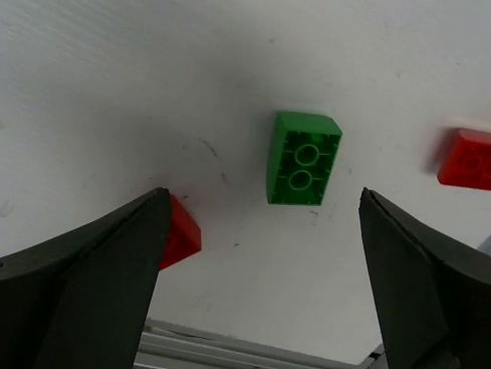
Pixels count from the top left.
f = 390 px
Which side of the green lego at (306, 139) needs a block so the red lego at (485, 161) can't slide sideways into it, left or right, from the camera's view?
right
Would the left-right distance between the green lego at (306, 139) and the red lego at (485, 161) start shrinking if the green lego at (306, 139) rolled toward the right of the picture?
yes
